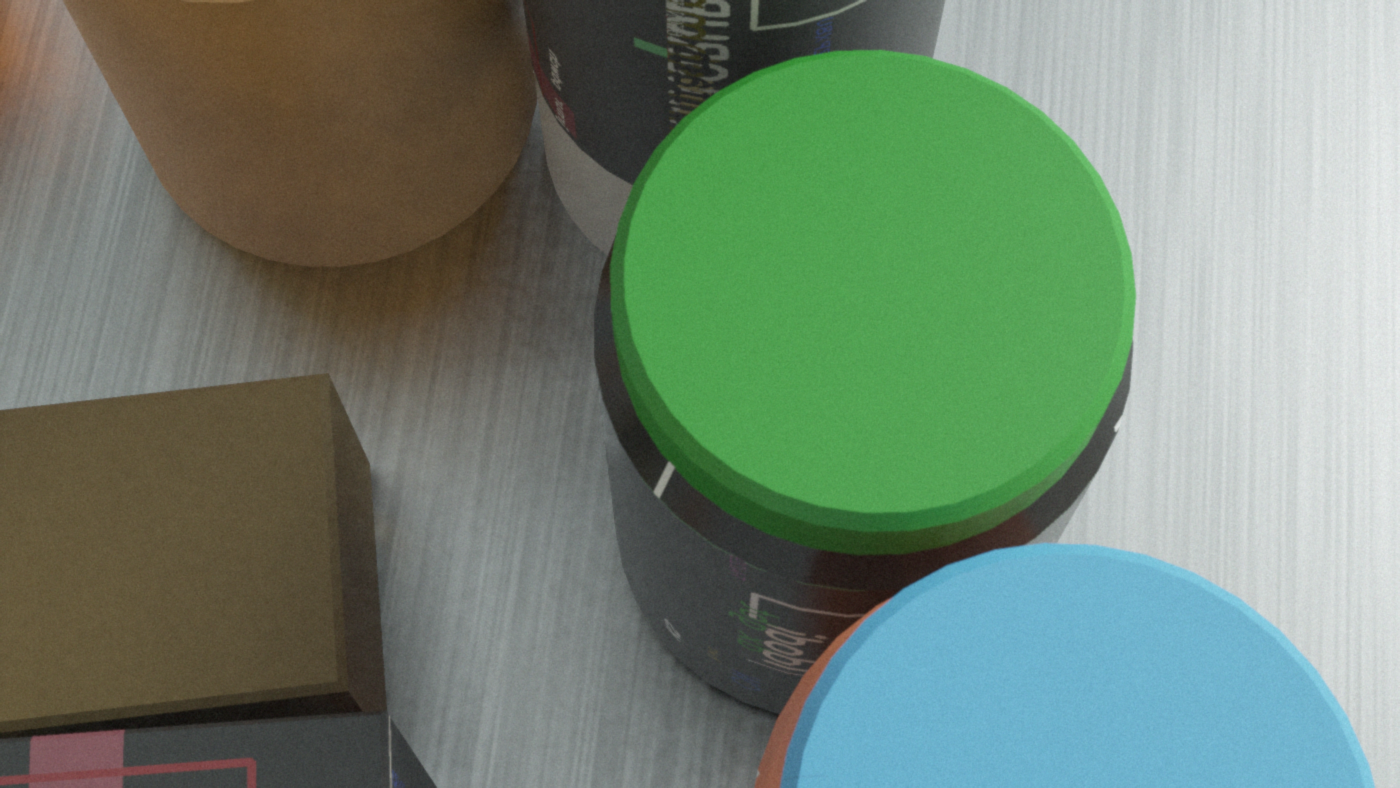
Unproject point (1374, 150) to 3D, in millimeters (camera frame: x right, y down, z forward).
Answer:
(138, -50, 419)

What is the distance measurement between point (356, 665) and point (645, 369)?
94 millimetres

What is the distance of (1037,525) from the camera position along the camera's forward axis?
0.955 ft

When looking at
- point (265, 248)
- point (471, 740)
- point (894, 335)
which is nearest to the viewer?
point (894, 335)

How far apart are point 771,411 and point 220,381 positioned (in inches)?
6.35

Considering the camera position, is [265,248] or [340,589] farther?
[265,248]

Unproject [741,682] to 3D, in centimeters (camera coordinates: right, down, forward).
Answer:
(0.7, 5.1, 35.9)

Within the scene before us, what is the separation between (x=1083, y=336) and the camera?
0.922ft

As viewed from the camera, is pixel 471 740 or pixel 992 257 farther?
pixel 471 740

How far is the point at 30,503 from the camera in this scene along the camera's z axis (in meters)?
0.34

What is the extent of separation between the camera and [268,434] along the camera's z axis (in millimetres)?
343

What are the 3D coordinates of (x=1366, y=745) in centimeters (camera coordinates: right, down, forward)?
(12.2, 6.4, 37.6)

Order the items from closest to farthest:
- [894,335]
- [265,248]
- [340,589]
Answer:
[894,335], [340,589], [265,248]

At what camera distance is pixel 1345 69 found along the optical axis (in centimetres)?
42.6

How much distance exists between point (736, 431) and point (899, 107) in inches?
2.15

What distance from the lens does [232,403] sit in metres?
0.34

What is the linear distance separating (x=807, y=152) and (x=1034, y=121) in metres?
0.03

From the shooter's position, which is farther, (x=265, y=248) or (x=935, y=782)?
(x=265, y=248)

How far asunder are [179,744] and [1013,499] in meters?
0.13

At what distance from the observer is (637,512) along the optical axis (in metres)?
0.32

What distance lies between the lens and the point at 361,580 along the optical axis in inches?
14.21

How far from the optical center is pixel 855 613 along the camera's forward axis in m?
0.30

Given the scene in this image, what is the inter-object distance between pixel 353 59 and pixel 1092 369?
13.7cm
